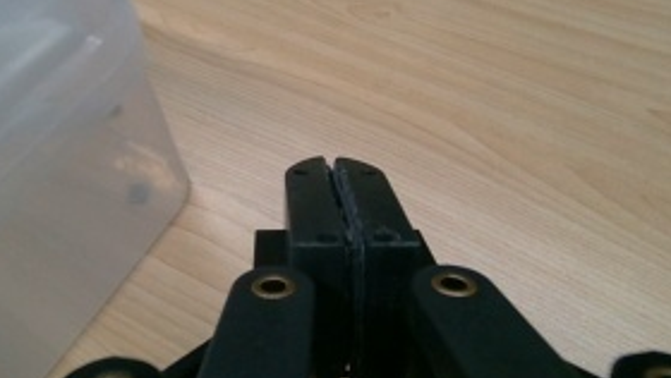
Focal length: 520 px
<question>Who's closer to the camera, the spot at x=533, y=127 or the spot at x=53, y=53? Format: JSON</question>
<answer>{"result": "spot at x=53, y=53"}</answer>
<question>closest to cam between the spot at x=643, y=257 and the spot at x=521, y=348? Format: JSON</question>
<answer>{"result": "spot at x=521, y=348"}</answer>
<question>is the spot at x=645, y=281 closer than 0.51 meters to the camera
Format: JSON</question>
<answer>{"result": true}</answer>
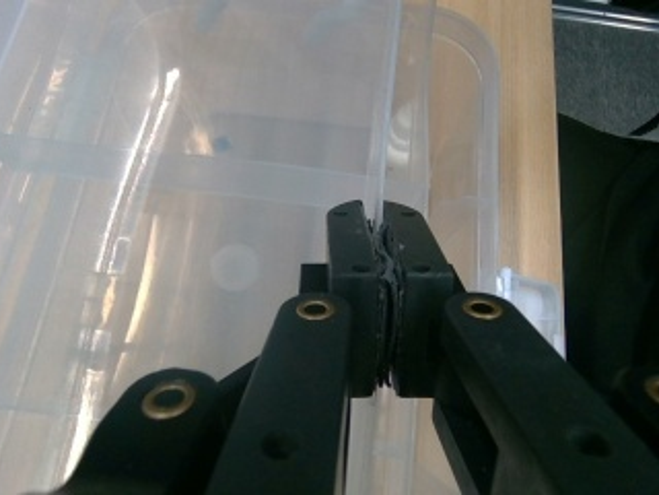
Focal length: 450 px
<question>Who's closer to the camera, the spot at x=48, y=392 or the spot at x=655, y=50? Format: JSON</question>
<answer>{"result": "spot at x=48, y=392"}</answer>
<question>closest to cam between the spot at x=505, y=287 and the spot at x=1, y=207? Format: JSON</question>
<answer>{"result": "spot at x=505, y=287"}</answer>
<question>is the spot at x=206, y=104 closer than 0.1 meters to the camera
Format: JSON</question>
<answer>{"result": false}</answer>
